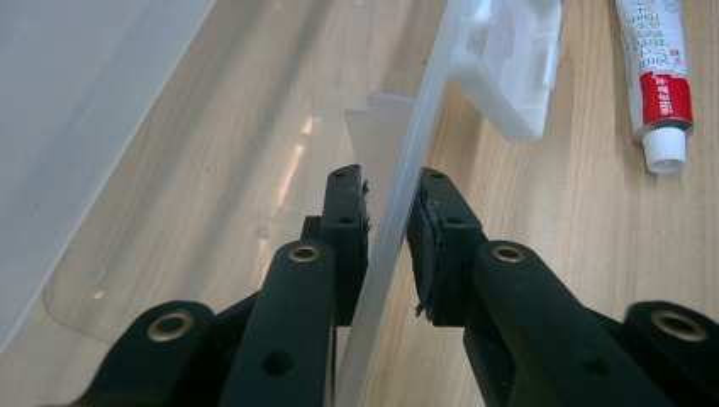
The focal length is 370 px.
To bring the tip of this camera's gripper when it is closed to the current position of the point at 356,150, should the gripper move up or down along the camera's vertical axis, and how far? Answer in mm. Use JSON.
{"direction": "up", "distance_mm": 30}

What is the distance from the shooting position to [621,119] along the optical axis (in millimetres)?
187

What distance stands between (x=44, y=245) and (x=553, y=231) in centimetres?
26.1

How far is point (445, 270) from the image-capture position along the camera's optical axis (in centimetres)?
8.1

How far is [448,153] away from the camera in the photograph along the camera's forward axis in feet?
0.624

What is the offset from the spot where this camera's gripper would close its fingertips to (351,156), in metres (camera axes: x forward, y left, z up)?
(0.084, 0.014, 0.027)

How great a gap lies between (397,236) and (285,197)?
0.112 m

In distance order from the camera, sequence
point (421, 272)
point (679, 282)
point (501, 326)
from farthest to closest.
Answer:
point (679, 282)
point (421, 272)
point (501, 326)

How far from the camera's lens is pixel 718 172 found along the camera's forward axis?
6.73 inches

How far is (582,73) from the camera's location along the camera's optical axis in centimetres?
19.9

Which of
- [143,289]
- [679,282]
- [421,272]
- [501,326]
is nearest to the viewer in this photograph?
[501,326]

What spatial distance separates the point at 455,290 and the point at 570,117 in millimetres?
153

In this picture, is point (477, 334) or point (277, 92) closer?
point (477, 334)

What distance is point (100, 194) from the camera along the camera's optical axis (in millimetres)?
204

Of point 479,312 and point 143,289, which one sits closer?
point 479,312

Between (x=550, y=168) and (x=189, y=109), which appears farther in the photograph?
(x=189, y=109)

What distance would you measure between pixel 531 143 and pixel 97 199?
235 mm

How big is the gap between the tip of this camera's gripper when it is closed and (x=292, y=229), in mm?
85

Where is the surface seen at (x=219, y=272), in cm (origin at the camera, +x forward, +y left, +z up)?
(17.9, 6.8, -3.3)

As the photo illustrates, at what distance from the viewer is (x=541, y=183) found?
7.03 inches

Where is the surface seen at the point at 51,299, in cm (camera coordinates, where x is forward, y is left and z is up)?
(18.4, 15.6, -4.8)

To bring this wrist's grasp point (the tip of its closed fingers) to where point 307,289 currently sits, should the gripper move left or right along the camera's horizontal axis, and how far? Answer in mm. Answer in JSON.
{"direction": "left", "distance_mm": 19}

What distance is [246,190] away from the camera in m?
0.194

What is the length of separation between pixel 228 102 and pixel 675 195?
0.236m

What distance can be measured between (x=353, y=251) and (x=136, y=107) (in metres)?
0.204

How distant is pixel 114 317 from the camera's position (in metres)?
0.177

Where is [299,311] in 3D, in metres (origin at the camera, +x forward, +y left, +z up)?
(0.061, 0.010, -0.018)
